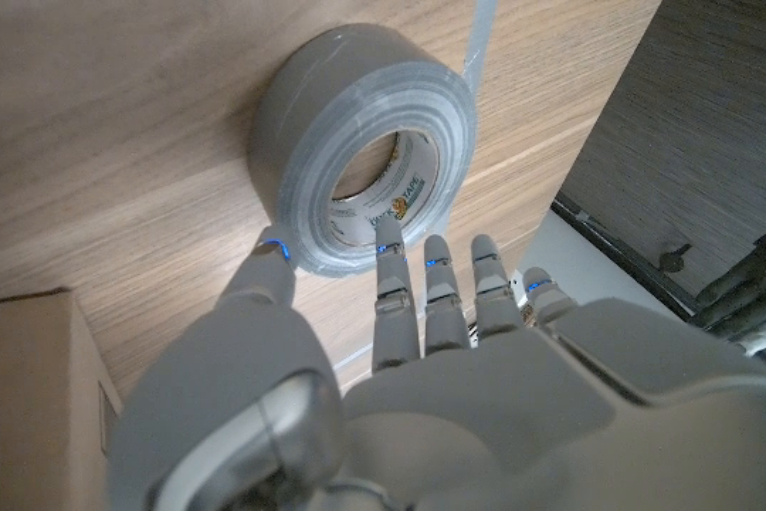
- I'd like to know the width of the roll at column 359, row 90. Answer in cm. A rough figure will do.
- 13 cm
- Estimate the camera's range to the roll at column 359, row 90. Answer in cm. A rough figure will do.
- 15 cm
